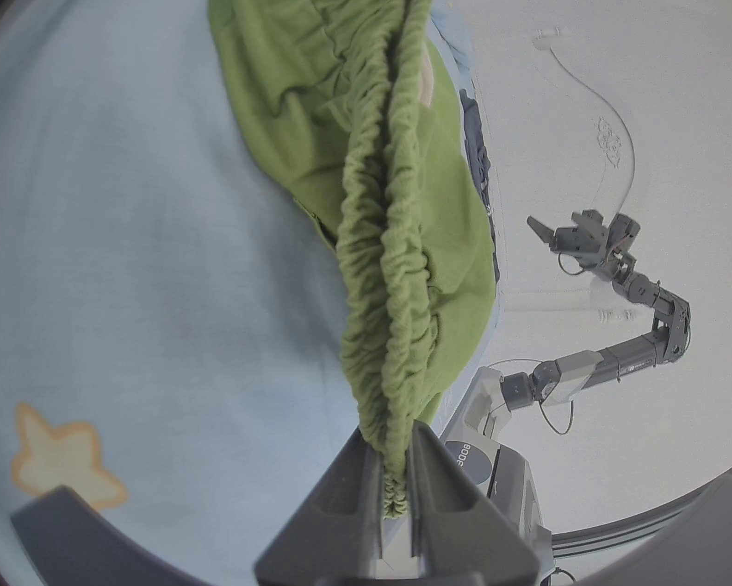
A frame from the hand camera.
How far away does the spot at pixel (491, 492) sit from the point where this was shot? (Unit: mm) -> About 184 millimeters.
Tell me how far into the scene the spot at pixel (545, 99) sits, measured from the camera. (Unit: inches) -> About 26.9 inches.
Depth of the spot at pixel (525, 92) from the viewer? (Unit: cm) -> About 72.5 centimeters.
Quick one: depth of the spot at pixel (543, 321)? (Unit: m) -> About 0.776 meters.
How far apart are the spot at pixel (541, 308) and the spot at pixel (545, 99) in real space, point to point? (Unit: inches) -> About 36.1 inches.
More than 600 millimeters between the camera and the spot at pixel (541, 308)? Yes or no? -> Yes.
